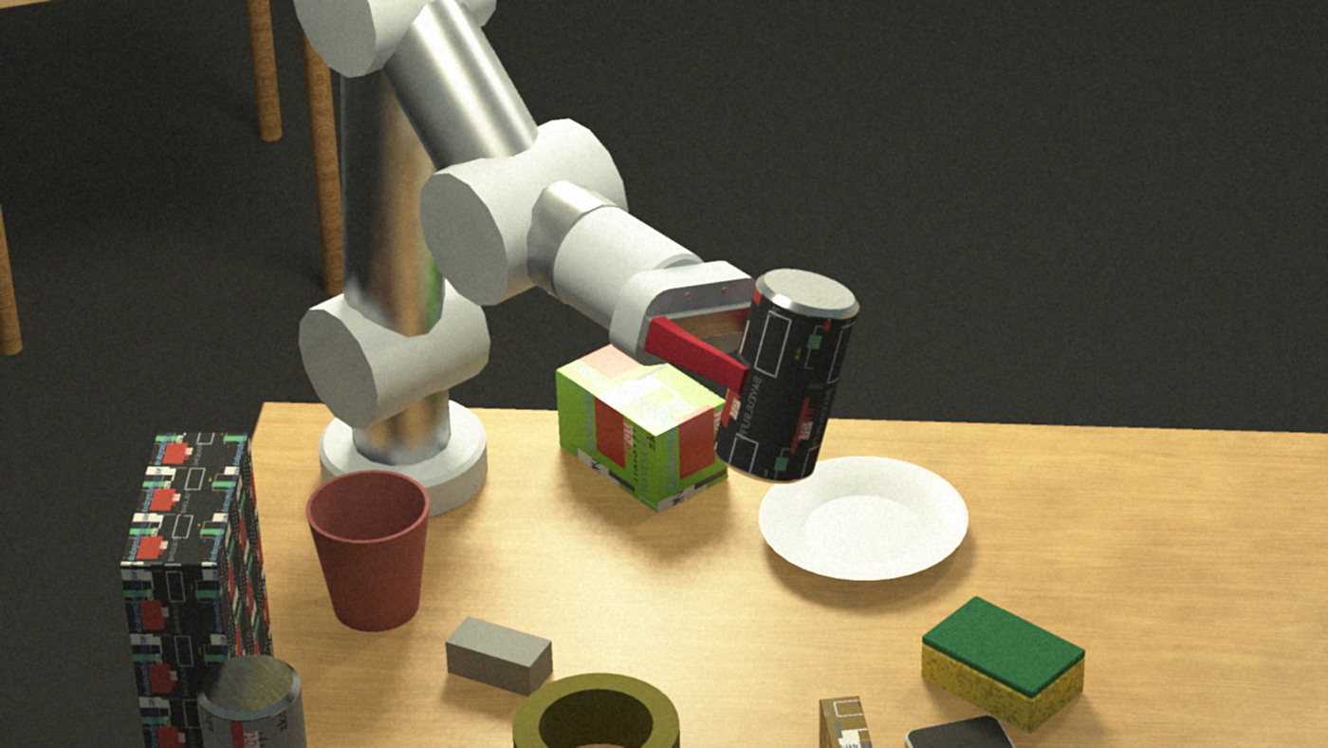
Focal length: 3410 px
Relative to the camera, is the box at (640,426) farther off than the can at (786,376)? yes
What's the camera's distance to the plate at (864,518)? ~251 centimetres
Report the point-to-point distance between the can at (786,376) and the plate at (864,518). ~42 centimetres
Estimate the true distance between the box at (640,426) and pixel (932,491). ~22 centimetres
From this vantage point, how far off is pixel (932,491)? ~252 centimetres
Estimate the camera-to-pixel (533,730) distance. ~225 centimetres
